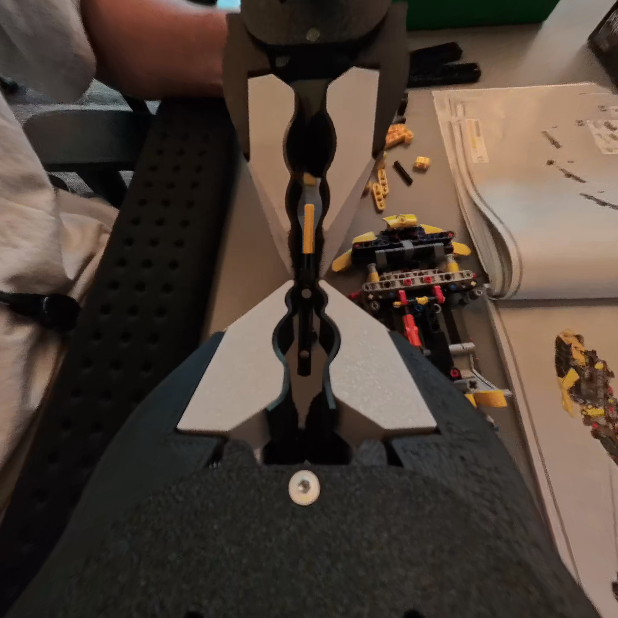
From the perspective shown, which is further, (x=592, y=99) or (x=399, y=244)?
(x=592, y=99)

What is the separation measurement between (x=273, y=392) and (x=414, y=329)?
13.9cm

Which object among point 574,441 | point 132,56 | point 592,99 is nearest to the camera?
point 574,441

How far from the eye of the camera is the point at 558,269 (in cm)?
19.2

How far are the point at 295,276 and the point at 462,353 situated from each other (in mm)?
138

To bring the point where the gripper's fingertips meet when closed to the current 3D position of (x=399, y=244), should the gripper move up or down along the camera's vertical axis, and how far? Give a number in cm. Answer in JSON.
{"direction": "up", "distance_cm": 3.9}

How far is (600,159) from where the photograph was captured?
0.868 ft

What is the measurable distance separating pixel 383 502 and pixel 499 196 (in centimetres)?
29.4

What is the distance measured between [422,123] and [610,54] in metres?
0.24

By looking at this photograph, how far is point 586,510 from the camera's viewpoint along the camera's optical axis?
0.566 feet

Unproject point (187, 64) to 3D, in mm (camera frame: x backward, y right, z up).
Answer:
(-256, -120, 242)

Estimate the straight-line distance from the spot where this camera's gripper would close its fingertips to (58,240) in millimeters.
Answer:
225

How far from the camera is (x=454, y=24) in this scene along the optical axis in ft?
1.13

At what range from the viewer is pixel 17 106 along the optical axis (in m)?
1.38

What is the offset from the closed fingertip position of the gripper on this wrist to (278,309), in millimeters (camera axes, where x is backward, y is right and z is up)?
(45, -12, -15)

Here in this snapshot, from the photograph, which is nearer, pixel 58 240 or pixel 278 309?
pixel 278 309

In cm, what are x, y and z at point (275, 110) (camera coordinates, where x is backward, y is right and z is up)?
(-12.8, -1.7, 9.8)

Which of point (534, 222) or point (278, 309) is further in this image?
point (534, 222)

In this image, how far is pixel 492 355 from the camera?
20.9 cm

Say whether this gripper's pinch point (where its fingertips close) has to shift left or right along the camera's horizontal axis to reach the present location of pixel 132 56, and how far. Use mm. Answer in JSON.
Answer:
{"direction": "left", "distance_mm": 169}

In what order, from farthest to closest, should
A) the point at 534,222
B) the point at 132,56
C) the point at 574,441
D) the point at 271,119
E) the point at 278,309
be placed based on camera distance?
the point at 132,56, the point at 534,222, the point at 574,441, the point at 271,119, the point at 278,309

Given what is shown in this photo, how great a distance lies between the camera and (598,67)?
315 millimetres

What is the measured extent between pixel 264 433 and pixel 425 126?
35.9 cm

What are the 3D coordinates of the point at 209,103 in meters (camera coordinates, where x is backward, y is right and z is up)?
(-0.288, -0.110, 0.228)

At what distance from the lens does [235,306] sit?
0.23 meters

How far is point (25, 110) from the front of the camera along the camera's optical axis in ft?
4.51

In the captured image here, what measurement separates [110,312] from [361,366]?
0.22 meters
